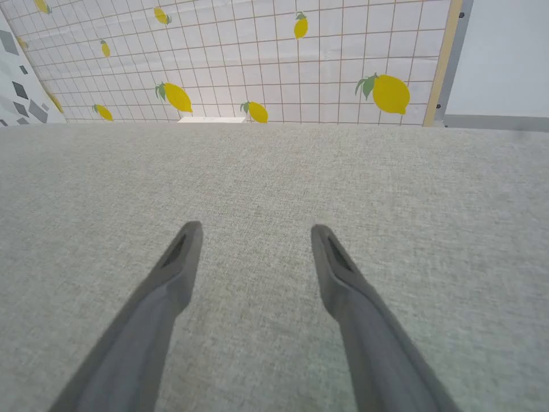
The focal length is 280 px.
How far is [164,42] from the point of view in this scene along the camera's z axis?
733mm

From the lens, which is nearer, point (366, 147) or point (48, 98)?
point (366, 147)

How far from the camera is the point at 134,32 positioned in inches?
28.91

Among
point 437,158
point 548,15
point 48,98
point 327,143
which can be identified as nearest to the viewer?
point 437,158

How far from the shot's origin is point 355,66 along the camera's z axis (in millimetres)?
655

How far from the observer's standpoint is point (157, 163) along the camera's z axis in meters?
0.238

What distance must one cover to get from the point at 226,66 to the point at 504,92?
2.419 feet

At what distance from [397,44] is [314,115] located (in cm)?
23.6

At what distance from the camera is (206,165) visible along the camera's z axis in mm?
229

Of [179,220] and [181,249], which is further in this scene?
[179,220]

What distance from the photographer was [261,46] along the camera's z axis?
0.680 metres

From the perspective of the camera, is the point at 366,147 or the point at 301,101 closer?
the point at 366,147

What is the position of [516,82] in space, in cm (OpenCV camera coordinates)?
(62.1, -31.9, 75.9)

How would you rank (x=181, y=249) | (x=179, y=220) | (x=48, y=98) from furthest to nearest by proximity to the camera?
(x=48, y=98)
(x=179, y=220)
(x=181, y=249)

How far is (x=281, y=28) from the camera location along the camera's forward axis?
2.107ft

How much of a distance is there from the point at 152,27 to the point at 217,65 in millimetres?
201

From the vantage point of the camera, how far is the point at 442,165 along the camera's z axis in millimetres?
201

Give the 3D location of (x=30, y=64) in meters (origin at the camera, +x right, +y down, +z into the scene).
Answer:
(-0.875, -0.511, 0.895)

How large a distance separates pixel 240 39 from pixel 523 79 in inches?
28.57

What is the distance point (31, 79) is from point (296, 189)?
4.182 feet

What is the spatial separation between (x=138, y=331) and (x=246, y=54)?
0.760 meters

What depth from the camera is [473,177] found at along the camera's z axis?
187 millimetres

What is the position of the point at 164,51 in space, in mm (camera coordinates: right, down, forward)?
(-304, -431, 750)
